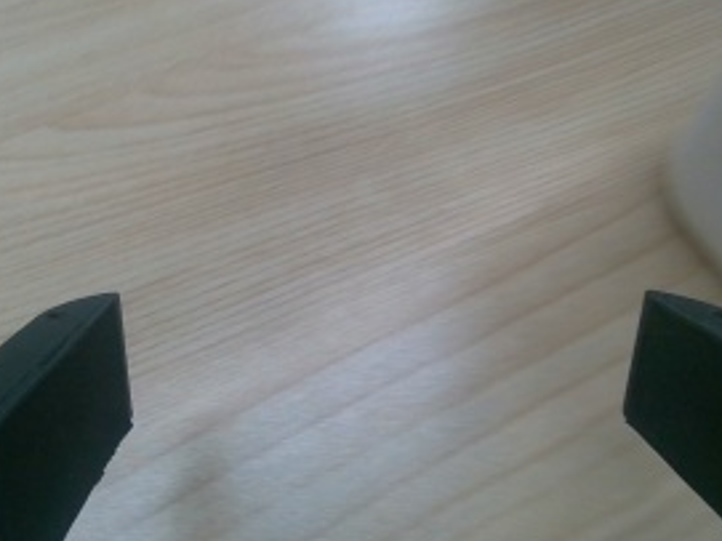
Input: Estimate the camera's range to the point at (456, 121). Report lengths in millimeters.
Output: About 171 mm
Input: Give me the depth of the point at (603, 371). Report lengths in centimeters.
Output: About 13.8 cm
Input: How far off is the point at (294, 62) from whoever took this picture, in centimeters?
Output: About 17.9 cm
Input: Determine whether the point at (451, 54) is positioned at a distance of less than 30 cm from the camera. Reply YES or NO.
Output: YES
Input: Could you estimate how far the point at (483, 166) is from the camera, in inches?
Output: About 6.4 in
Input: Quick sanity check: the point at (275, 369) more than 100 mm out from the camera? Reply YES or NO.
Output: YES
